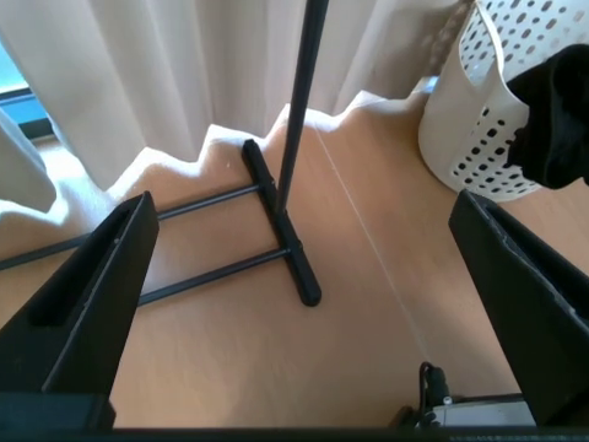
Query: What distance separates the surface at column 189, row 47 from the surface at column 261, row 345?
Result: 55.3 cm.
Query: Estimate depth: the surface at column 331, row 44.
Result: 80.1 cm.
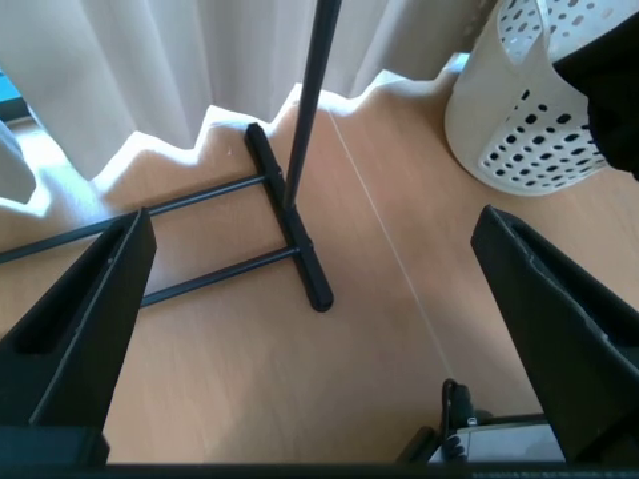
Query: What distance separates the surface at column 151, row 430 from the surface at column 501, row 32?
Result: 85.3 cm.
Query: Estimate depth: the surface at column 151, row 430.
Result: 69.0 cm.
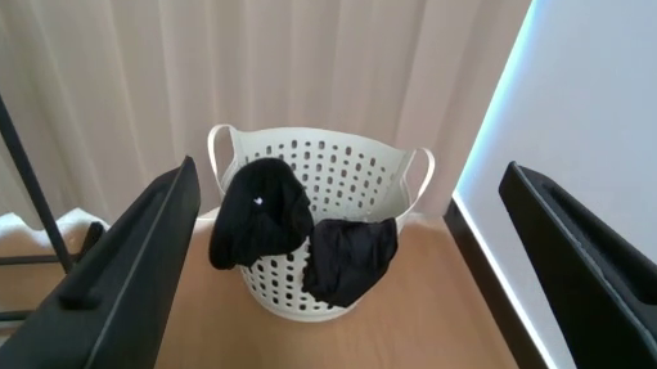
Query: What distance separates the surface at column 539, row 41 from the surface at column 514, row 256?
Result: 47.7 cm.
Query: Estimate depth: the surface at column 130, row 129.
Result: 100.7 cm.
